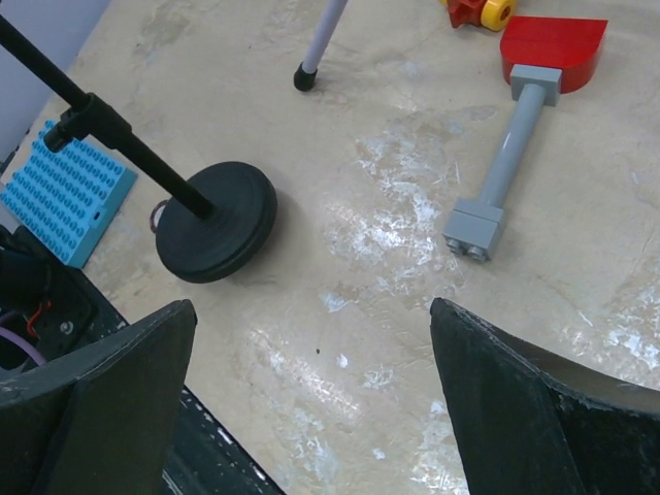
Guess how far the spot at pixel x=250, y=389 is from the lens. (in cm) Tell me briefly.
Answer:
Close to 37.3 cm.
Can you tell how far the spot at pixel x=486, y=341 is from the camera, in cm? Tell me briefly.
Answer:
Its depth is about 10.2 cm.
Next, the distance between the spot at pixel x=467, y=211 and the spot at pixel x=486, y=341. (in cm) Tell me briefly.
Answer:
21.8 cm
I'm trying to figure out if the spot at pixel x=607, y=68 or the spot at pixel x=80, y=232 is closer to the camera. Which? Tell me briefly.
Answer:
The spot at pixel x=607, y=68 is closer to the camera.
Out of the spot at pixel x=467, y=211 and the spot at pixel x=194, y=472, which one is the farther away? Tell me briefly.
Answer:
The spot at pixel x=194, y=472 is further away.
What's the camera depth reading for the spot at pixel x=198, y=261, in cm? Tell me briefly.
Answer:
The depth is 35.3 cm.
